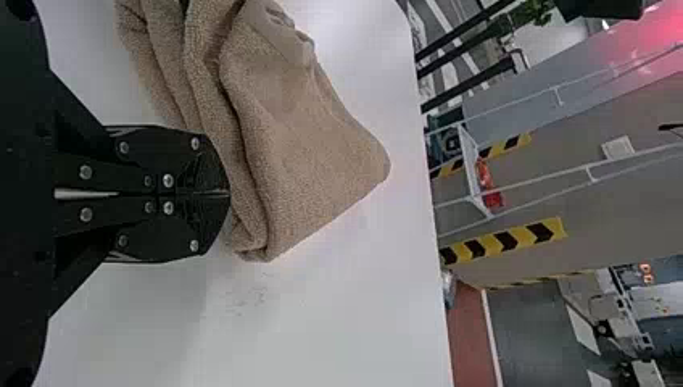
quick q: the spot at 574,295 farther from cam than the spot at 519,342? Write 1 for yes and 0 for no. 1
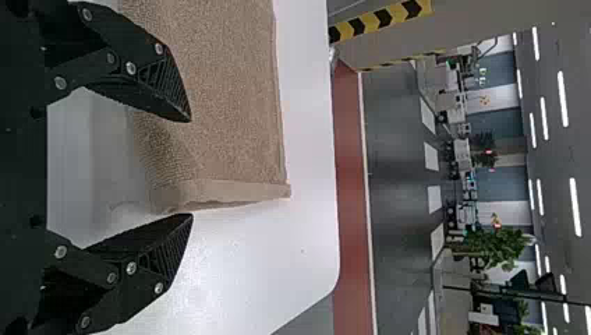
quick q: the spot at 335,196 farther from cam than the spot at 240,97? Write 1 for yes and 0 for no. 1
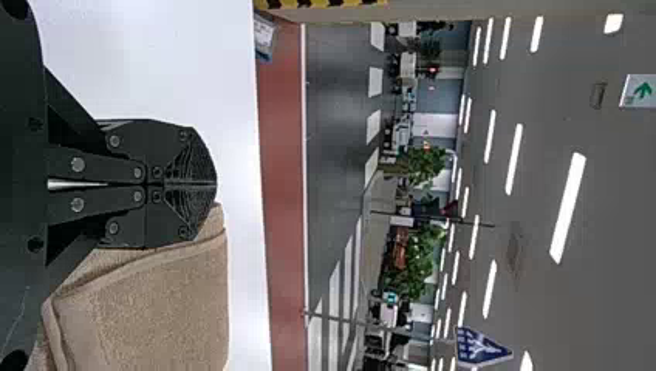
quick q: the spot at 358,71 farther from cam than the spot at 639,108? Write 1 for yes and 0 for no. 1
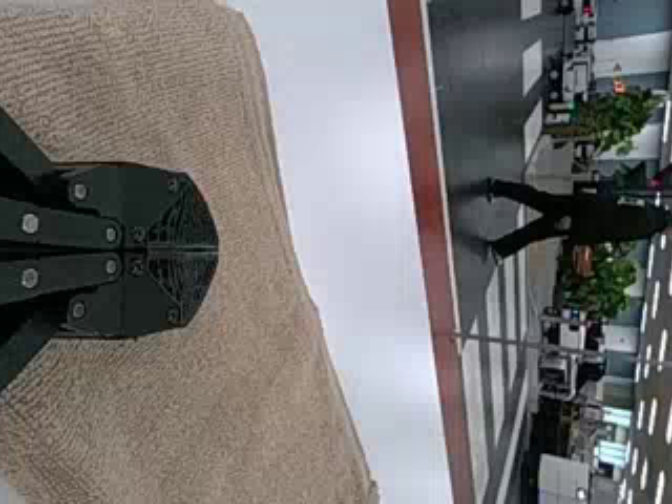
quick q: the spot at 341,406 farther from cam than the spot at 469,103? Write 1 for yes and 0 for no. 0
